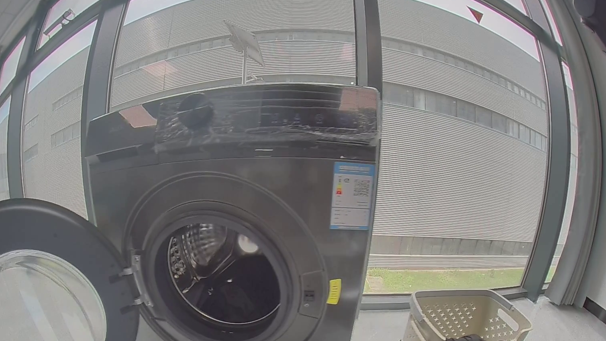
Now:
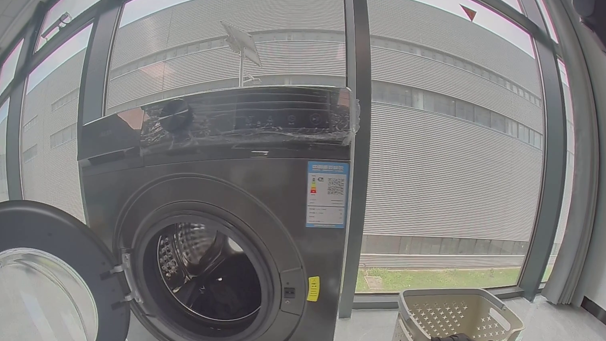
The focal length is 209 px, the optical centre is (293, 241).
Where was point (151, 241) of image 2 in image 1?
[163, 243]
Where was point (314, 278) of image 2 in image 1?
[335, 281]
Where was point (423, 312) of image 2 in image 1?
[433, 313]
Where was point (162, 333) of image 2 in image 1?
[171, 337]
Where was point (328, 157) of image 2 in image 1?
[355, 157]
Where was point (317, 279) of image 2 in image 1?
[338, 282]
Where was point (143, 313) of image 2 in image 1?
[153, 317]
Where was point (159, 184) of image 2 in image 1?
[174, 182]
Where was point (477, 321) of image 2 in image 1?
[485, 322]
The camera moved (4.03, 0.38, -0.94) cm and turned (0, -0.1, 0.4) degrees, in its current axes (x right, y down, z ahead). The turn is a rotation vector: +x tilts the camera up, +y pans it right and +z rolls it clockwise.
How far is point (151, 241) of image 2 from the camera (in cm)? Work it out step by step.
In image 1: (163, 243)
Lens distortion: too large to triangulate
Depth by eye ≈ 40.3 cm
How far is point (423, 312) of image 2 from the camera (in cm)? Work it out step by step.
In image 1: (433, 313)
Lens distortion: too large to triangulate
Depth by eye ≈ 63.8 cm
